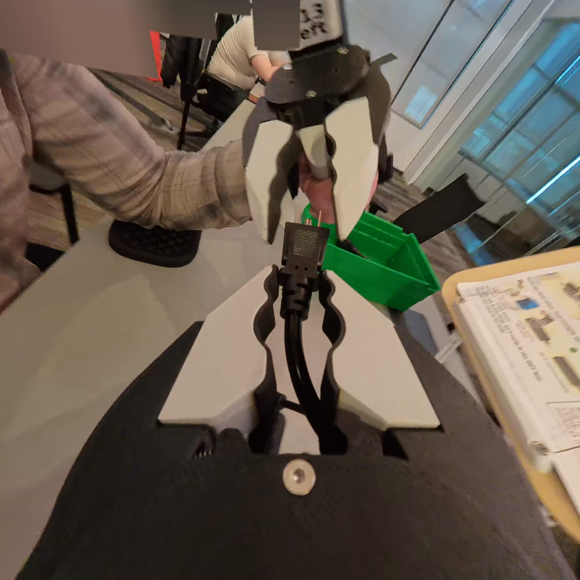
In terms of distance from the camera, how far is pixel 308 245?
0.140 metres

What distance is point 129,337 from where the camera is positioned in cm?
32.9

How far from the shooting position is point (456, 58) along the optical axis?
399.1 cm

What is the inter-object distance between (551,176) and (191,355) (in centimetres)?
714.2

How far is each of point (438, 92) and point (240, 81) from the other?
399.1 centimetres

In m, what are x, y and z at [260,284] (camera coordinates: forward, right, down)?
(0.116, -0.013, -0.002)

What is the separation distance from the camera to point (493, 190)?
4.595 metres

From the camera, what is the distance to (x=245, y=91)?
2038 mm

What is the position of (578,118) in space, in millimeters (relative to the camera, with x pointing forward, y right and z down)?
(4233, 4725, -2800)

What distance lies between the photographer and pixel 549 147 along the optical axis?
4.548m

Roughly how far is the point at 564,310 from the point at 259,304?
42.6 cm

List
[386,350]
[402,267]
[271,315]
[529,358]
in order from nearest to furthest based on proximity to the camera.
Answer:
[386,350]
[271,315]
[529,358]
[402,267]

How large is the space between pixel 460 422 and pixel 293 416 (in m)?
0.317

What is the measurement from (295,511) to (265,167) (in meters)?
0.168

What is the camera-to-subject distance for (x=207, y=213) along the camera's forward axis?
38.9 cm

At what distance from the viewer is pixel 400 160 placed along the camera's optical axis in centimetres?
493.8

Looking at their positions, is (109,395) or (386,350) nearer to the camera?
(386,350)

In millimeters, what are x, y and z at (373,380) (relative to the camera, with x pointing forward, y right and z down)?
(72, 23, 25)

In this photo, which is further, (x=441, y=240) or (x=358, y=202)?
(x=441, y=240)

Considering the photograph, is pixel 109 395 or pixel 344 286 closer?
pixel 344 286

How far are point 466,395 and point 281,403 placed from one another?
314 millimetres

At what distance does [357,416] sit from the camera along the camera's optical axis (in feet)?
0.215

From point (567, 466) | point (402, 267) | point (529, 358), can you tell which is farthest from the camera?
point (402, 267)
